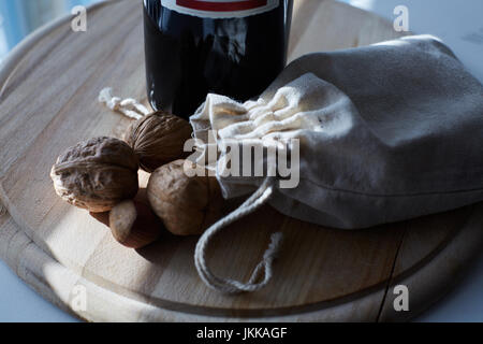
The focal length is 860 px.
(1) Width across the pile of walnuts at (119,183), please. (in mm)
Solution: 80 mm
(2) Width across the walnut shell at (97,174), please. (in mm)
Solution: 41 mm
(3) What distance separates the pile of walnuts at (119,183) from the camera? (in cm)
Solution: 41.0 cm
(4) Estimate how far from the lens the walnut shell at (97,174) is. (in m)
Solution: 0.407 m
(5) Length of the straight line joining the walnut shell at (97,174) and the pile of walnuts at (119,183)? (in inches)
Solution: 0.5 in
